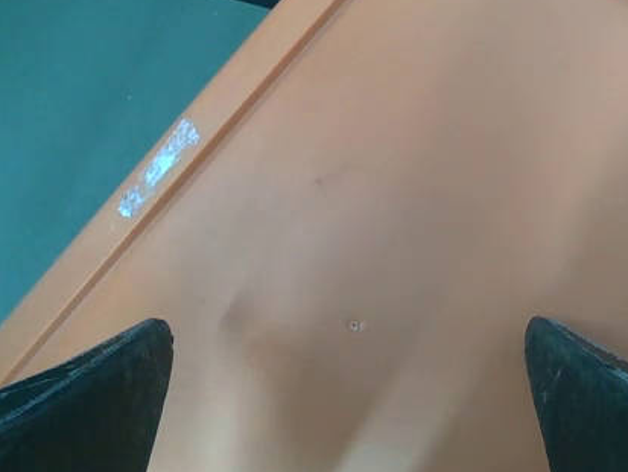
From the viewpoint of this photo, point [137, 2] is 371 millimetres away.
In terms of distance to the camera, between point [73, 198] and point [271, 241] the larger belongs to point [73, 198].
In the depth comparison of point [233, 410] and point [517, 446], the closer one is point [517, 446].
As the crow flies, point [174, 236] to point [353, 235] is 55 millimetres.
Straight-line distance, point [137, 2] to point [73, 198]: 124 millimetres.
